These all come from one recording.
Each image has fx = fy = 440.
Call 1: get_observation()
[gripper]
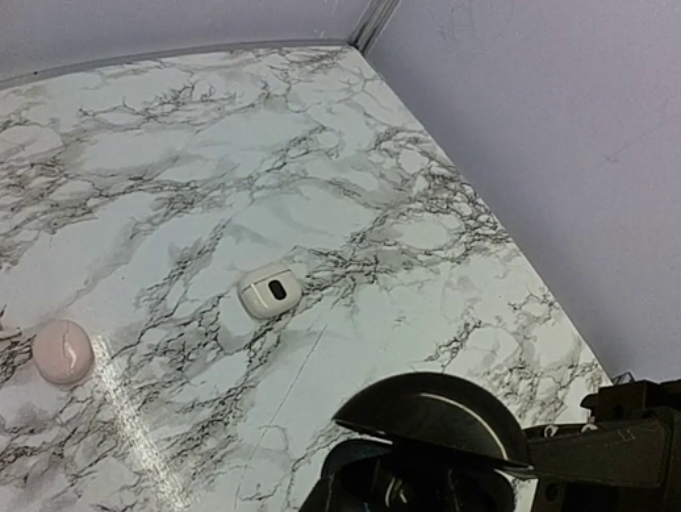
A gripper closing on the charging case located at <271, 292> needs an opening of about 5.4 centimeters.
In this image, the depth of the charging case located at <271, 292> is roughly 37.6 centimeters.
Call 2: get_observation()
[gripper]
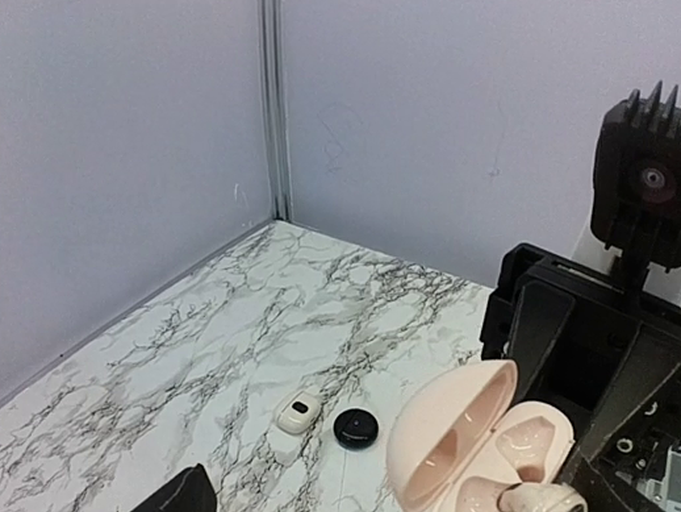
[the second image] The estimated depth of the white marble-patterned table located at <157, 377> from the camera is 53.3 centimeters.
